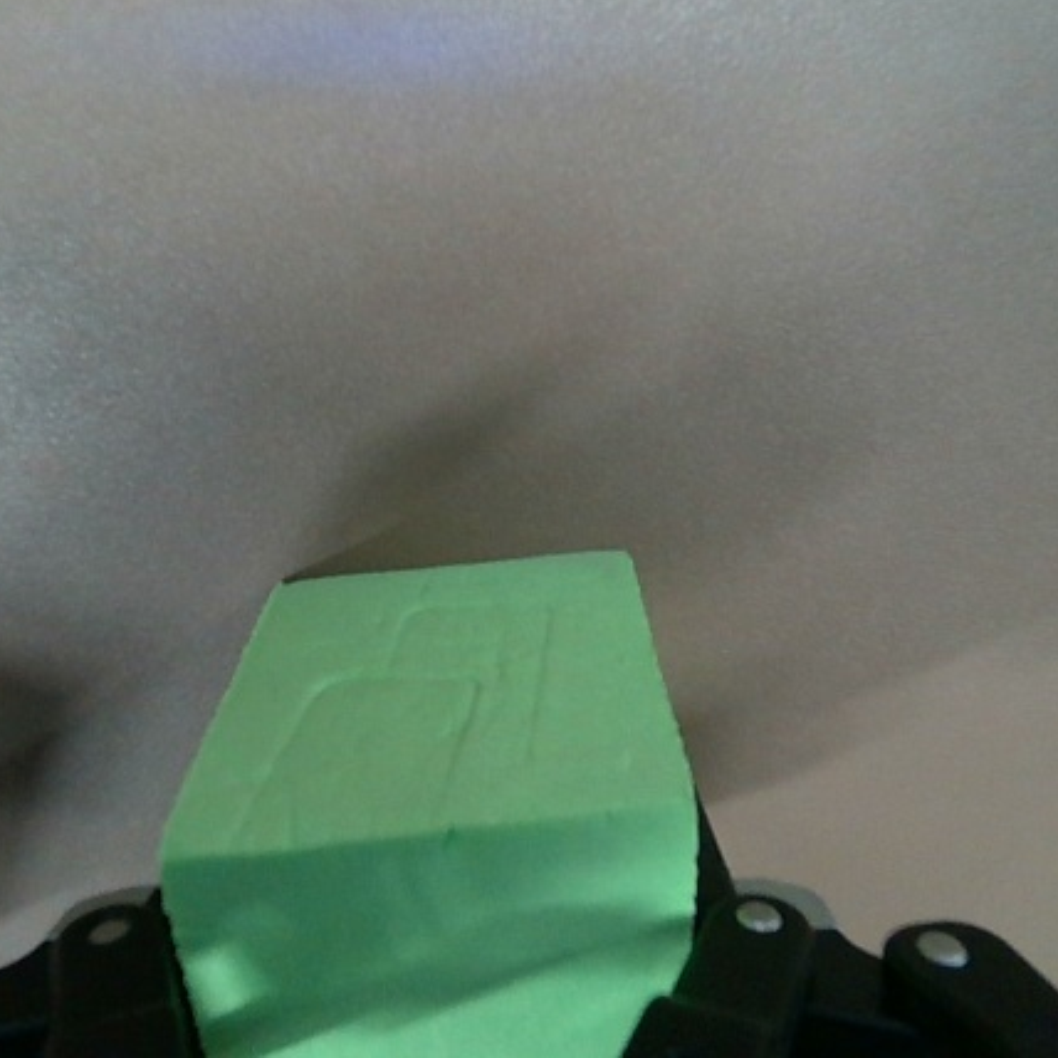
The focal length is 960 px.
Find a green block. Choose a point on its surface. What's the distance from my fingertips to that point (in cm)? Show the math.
Where the fingertips would meet: pixel (462, 816), depth ≈ 16.4 cm
Green block: pixel (428, 849), depth ≈ 10.1 cm
Forward = object depth - fingertip depth = 10.1 - 16.4 = -6.3 cm
Right of the fingertips ≈ 0.1 cm
Down from the fingertips ≈ -1.9 cm
Distance = √(forward² + right² + down²) = √((-6.3)² + 0.1² + (-1.9)²) = 6.6 cm
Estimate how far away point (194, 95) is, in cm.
12.9
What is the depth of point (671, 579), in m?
0.161
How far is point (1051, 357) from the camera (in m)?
0.147
